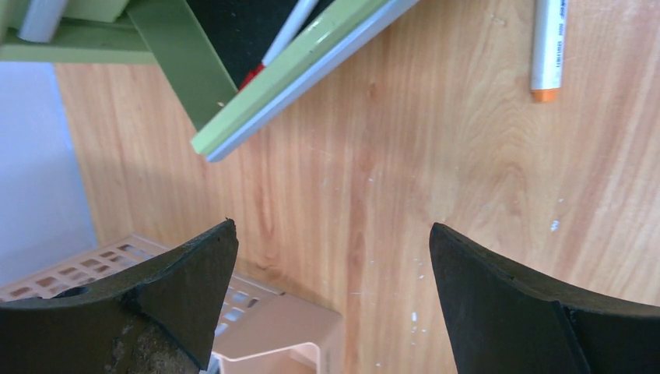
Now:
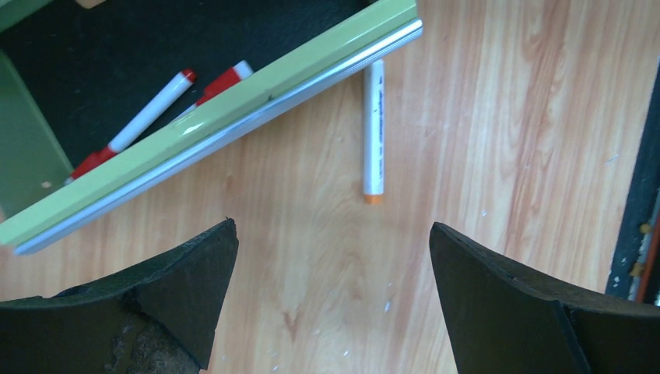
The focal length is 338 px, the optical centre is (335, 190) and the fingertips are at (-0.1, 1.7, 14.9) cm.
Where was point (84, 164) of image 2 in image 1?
[244, 83]
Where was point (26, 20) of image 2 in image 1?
out of view
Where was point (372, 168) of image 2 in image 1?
[545, 56]
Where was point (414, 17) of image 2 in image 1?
out of view
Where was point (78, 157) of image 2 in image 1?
[240, 77]
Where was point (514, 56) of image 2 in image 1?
out of view
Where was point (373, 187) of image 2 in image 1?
[546, 80]
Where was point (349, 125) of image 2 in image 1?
[516, 3]
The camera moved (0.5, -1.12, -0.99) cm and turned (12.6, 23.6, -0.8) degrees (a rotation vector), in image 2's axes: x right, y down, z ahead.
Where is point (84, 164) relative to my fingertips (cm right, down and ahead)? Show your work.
Same point in image 1: (244, 83)
Lens distortion: small, but the shift is too small to rely on once the turn is undone
Estimated depth ≈ 21.7 cm
Right of the camera ≈ -16.4 cm
Down from the camera ≈ -1.7 cm
From the fingertips = (right, down, depth) - fingertips = (-16.4, -1.7, 21.7) - (-0.1, 1.7, 14.9) = (-16.3, -3.4, 6.8) cm
Between the fingers? no
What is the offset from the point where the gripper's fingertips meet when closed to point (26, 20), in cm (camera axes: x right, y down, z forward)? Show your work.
Same point in image 1: out of view, so can't triangulate
Estimated depth ≈ 22.0 cm
Right of the camera ≈ -20.4 cm
Down from the camera ≈ -11.2 cm
From the fingertips = (right, down, depth) - fingertips = (-20.4, -11.2, 22.0) - (-0.1, 1.7, 14.9) = (-20.3, -12.9, 7.1) cm
Between the fingers? no
